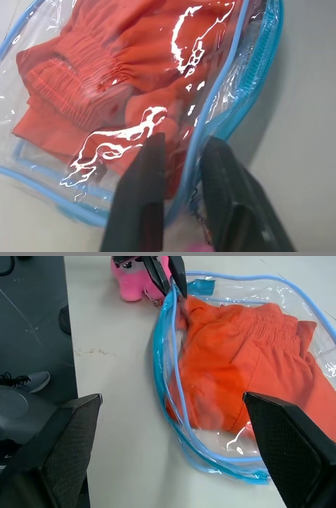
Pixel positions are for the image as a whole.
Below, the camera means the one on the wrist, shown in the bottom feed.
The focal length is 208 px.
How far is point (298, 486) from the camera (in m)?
0.064
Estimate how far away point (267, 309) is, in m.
0.280
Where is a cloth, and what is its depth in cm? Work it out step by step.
Position in the image: (236, 365)
Edges: (179, 361), (322, 373)
Apparent span = sqrt((322 - 179)**2 + (373 - 361)**2) = 144 px
Physical span ~ 15.9 cm
Depth = focal length * physical span / apparent span = 208 * 15.9 / 144 = 23.0 cm
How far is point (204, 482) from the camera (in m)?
0.176
